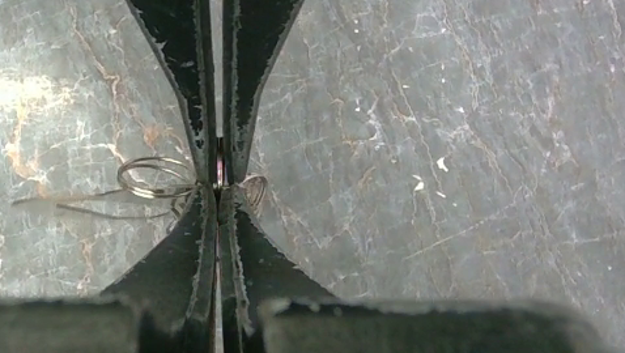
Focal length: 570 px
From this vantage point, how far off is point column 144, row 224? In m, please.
about 0.368 metres
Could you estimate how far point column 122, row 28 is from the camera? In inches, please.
about 14.8 inches
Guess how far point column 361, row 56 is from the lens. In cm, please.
about 43.0 centimetres
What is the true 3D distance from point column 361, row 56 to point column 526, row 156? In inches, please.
about 5.9 inches
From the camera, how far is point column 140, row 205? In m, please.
about 0.368 metres
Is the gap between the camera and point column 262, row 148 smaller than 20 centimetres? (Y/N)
N
